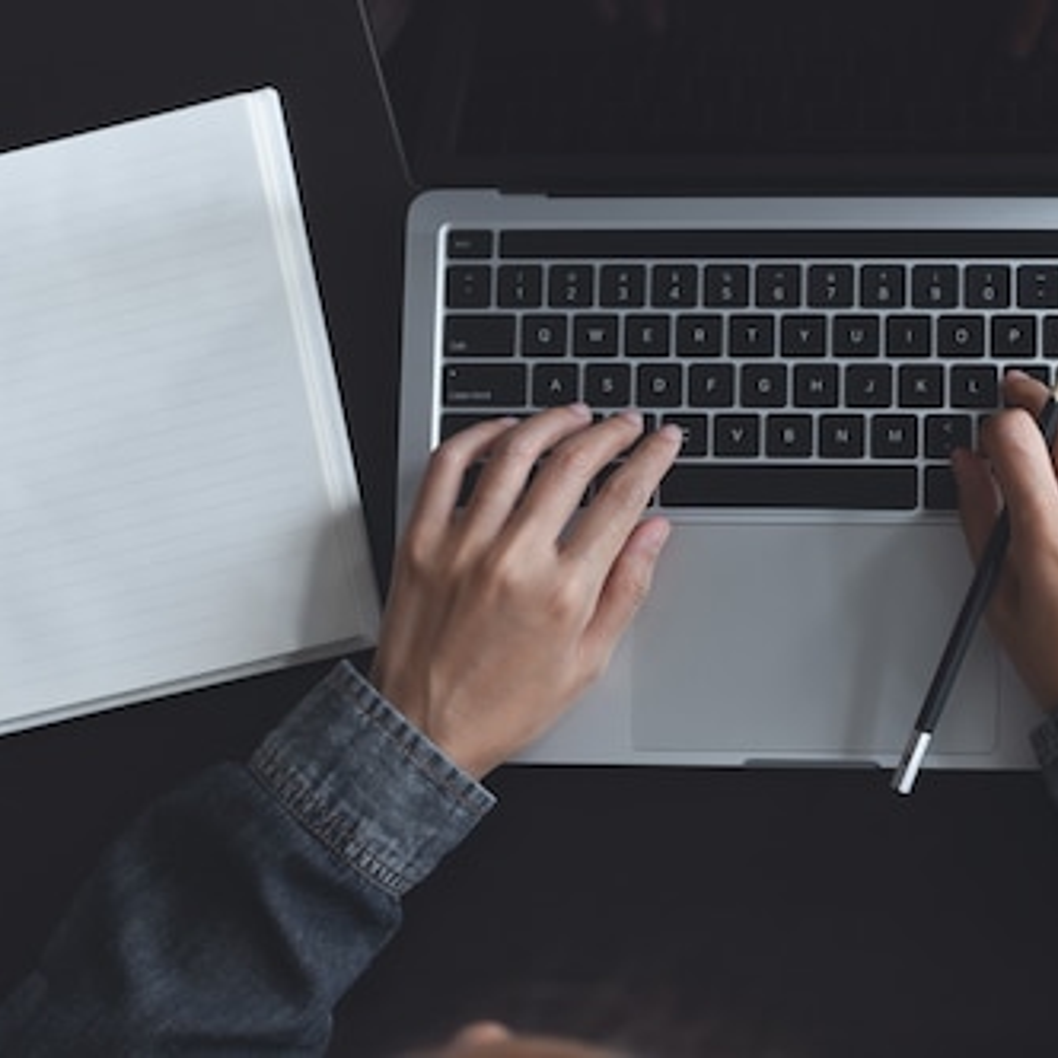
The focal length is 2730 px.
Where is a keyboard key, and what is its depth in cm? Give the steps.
Position in the image: (791, 485)
Opposite edges: (661, 485), (916, 485)
Span in the image = 916 - 661 = 255 px
Physical span ≈ 9.2 cm
Depth = focal length × physical span / span in the image = 2730 × 9.2 / 255 = 98.5 cm
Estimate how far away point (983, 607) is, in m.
0.973
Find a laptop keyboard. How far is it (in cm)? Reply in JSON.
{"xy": [811, 345], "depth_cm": 99.7}
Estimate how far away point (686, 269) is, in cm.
100.3
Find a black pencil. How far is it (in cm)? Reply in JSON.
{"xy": [973, 607], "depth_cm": 97.0}
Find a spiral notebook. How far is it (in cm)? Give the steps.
Position in the image: (125, 415)
Opposite edges: (94, 135), (157, 696)
Span in the image = √((157 - 94)² + (696 - 135)²) = 565 px
Physical span ≈ 21.1 cm
Depth = focal length × physical span / span in the image = 2730 × 21.1 / 565 = 102.0 cm
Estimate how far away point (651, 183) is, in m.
1.000
